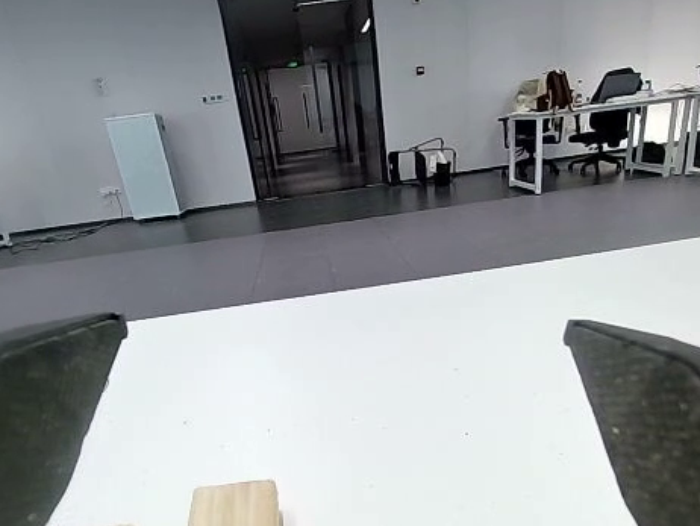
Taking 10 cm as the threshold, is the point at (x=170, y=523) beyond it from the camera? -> Yes
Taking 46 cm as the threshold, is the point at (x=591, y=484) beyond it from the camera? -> No
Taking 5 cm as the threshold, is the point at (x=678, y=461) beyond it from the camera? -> Yes
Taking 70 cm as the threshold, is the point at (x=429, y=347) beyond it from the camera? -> No
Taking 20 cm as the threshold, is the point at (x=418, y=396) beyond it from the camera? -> Yes
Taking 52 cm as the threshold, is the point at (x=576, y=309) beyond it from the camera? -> No
